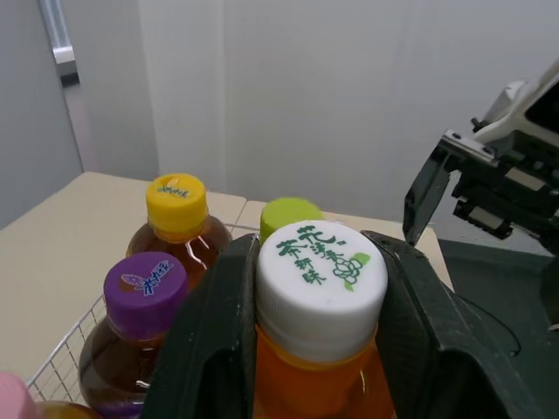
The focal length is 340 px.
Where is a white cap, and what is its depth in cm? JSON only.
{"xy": [320, 275], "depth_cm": 7.7}
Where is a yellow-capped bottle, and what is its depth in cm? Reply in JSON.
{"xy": [179, 229], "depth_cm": 16.6}
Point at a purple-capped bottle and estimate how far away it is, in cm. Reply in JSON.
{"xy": [146, 285], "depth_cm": 12.5}
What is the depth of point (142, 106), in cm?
82.2
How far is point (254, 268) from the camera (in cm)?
8.5
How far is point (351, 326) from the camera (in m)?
0.072
